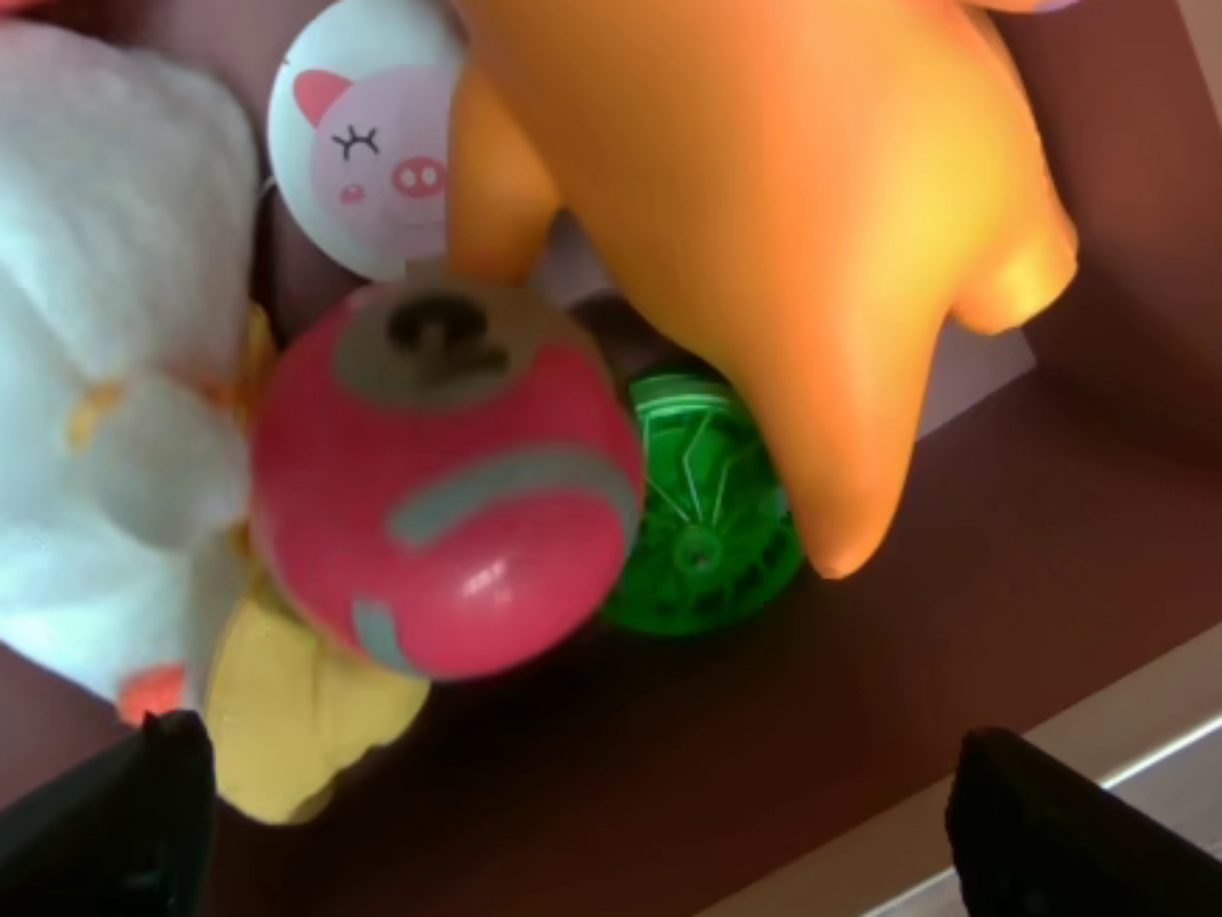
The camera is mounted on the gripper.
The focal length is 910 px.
In standard image pixel coordinates, would the check x(the green round toy near (717, 549)) < x(the pig-face rattle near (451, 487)) pass?
=> No
Which way should a wrist camera swing, right or left, to re-center its view from the pig-face rattle to the green round toy near (717, 549)?
=> Right
Scanning this photo from bottom to top, which do you reach first, the pig-face rattle or the orange toy near (736, 93)?
=> The pig-face rattle
Would it be correct to say the green round toy near (717, 549) sits farther from the lens than the pig-face rattle?
=> Yes
Were the two exactly the same model, which would appear tinier in this gripper's view, the green round toy near (717, 549) or the pig-face rattle?
=> The green round toy
